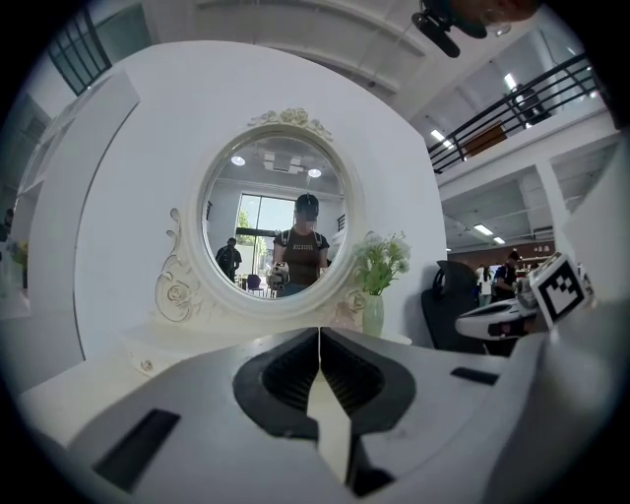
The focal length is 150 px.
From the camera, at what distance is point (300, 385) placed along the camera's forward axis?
0.252ft

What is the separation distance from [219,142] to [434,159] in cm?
379.6

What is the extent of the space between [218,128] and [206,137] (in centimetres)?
5.2

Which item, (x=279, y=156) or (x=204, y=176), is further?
(x=279, y=156)

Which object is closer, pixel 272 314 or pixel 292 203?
pixel 272 314

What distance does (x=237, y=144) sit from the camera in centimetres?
38.7

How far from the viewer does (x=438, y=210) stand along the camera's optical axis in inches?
27.40

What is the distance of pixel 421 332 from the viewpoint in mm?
564

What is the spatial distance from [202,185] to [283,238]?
11.05 inches

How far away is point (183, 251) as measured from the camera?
0.31 metres

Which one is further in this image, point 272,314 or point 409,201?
point 409,201

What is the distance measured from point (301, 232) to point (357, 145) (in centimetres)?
46.3

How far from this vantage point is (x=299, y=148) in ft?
1.52

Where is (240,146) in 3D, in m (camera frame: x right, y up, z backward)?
(-0.250, 0.352, -0.398)

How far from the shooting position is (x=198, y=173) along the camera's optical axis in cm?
33.0

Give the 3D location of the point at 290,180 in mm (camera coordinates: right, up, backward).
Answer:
(-81, 230, -445)

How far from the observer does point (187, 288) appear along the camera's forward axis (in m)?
0.30
